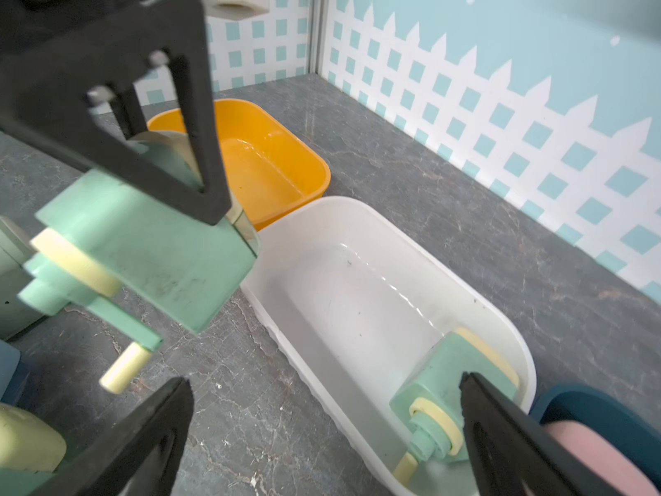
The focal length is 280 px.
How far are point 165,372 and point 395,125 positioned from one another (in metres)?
0.592

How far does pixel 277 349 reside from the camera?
0.880 feet

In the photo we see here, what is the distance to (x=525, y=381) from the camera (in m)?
0.217

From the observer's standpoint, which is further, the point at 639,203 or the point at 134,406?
the point at 639,203

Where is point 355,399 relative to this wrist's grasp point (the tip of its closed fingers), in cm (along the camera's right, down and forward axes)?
(2.4, 7.6, 15.2)

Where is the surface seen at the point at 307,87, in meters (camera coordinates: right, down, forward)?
(-0.054, -0.346, 0.632)

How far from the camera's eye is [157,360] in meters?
0.247

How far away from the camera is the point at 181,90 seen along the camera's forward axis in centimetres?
9.7

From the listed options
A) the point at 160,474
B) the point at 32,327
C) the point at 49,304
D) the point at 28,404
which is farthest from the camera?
the point at 32,327

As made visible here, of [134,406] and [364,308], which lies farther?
[364,308]

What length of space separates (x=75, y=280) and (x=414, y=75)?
1.965ft

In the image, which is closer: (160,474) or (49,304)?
(160,474)

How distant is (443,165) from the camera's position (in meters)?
0.502

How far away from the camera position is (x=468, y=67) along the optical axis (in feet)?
1.508

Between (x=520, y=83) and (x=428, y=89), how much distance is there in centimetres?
15.6

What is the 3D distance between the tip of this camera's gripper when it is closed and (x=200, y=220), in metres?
0.085

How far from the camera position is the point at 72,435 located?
20.8 cm

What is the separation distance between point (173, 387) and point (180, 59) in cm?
10.1

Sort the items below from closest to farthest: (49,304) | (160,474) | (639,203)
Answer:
(160,474), (49,304), (639,203)

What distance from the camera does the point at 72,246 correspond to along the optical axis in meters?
0.100

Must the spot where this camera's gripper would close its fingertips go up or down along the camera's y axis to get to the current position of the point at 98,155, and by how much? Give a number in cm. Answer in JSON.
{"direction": "up", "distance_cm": 7.4}

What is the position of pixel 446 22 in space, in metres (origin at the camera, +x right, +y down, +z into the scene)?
(0.193, -0.351, 0.459)

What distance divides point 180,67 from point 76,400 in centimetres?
26.4

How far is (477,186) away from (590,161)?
14.0 cm

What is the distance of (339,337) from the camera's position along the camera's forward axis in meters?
0.281

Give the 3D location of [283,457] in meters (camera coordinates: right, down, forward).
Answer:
(-0.037, 0.152, 0.219)

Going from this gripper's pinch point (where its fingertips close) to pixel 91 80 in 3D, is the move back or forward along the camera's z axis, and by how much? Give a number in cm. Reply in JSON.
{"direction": "back", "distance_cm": 2.6}
